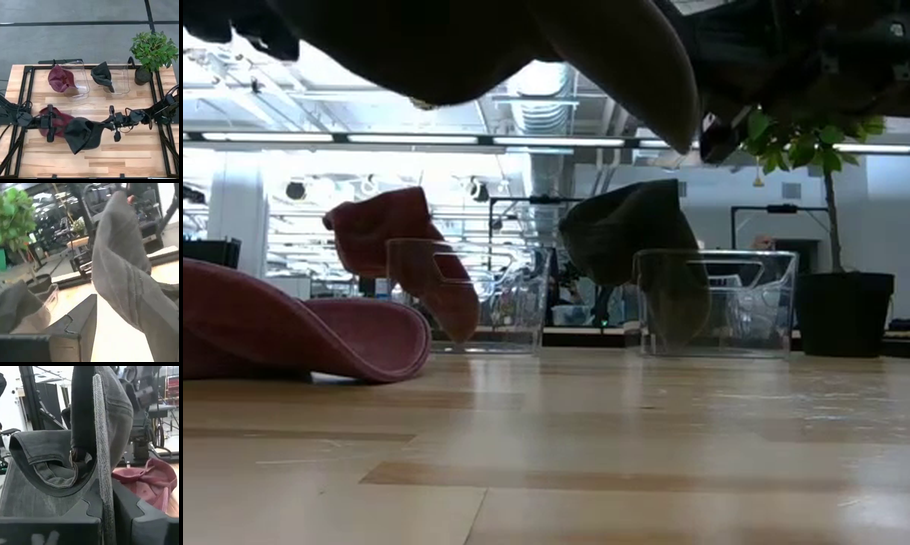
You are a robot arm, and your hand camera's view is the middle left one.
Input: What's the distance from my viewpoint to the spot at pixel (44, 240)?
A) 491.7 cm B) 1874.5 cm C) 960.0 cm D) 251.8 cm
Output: A)
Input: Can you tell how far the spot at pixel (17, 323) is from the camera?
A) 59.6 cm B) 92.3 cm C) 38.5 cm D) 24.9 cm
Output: C)
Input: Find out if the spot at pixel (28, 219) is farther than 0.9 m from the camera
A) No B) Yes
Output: A)
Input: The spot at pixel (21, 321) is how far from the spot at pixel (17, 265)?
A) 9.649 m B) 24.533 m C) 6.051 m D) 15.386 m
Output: C)
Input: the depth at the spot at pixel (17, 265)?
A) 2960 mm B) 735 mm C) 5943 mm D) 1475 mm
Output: C)
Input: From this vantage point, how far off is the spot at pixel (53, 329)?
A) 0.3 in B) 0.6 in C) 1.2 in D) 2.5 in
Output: D)
